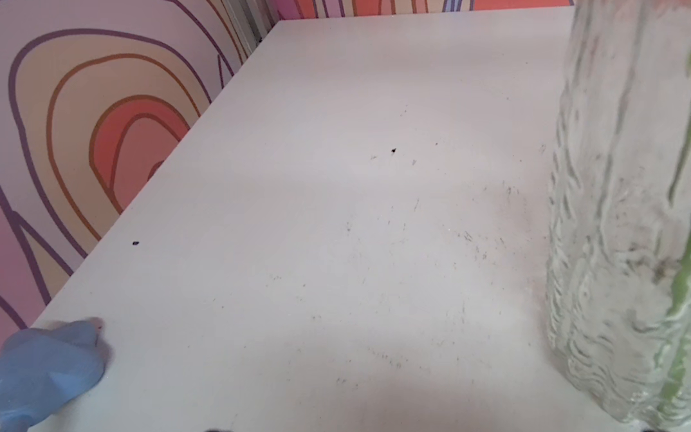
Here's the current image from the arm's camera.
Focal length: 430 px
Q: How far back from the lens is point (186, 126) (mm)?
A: 434 millimetres
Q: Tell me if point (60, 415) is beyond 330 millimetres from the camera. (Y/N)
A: N
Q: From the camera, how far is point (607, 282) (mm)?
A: 109 millimetres
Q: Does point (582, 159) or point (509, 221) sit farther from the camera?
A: point (509, 221)
